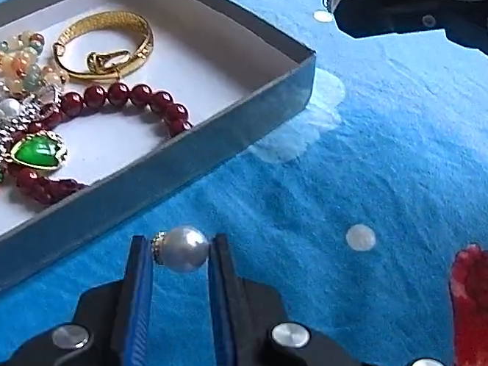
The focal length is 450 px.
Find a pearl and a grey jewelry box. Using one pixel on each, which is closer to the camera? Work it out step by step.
Pearl: at (180, 248), depth ≈ 12.1 cm
Grey jewelry box: at (201, 29), depth ≈ 26.2 cm
Depths: 12.1 < 26.2
Closer: pearl
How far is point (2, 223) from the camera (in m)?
0.18
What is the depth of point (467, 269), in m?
0.15
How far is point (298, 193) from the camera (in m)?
0.18
